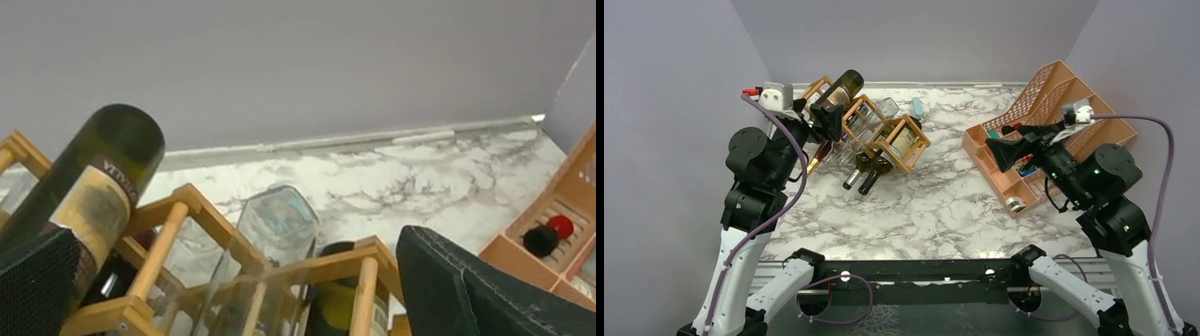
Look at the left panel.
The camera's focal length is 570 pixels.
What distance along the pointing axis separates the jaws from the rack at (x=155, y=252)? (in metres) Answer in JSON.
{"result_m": 0.134}
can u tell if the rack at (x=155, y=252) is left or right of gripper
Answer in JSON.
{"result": "left"}
